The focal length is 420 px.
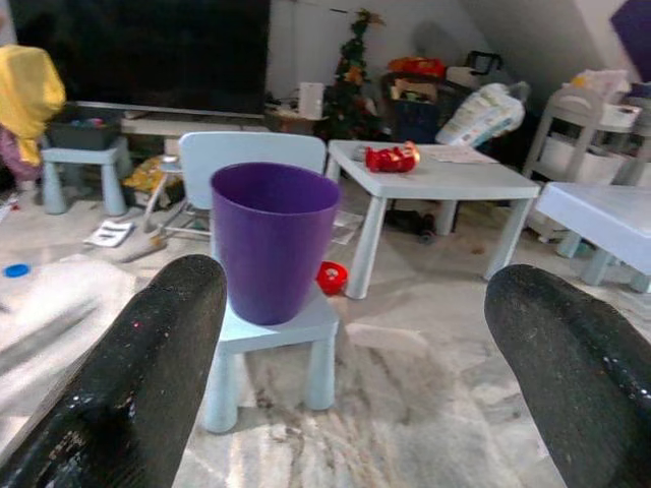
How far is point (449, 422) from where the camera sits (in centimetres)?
110.3

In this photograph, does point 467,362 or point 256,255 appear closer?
point 256,255

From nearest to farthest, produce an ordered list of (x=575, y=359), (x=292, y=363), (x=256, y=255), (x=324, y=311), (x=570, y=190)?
(x=575, y=359) < (x=570, y=190) < (x=256, y=255) < (x=324, y=311) < (x=292, y=363)

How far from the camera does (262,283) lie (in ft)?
2.814

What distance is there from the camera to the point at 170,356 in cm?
6.5

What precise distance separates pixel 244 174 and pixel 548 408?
0.910m

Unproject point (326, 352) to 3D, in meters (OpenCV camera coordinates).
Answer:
(-0.003, 0.263, 1.002)

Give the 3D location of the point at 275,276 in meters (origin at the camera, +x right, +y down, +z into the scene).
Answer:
(-0.107, 0.066, 0.851)

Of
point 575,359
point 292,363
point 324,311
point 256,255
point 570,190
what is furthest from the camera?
point 292,363

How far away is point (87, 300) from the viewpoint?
4.307 feet

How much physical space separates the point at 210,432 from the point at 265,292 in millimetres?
391

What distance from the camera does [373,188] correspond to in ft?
4.492

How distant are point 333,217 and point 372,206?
1.819 feet

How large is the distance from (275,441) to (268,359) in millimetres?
258

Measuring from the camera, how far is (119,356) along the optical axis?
0.062 metres

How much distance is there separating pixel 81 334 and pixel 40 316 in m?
0.158

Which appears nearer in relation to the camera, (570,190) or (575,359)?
(575,359)

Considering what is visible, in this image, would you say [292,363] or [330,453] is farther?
[292,363]

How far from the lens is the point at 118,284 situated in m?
1.403

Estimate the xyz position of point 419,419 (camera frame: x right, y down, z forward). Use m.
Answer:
(0.246, 0.467, 1.097)

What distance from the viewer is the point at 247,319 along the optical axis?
922 mm

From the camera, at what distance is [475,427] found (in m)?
1.104

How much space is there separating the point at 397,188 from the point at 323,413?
716mm
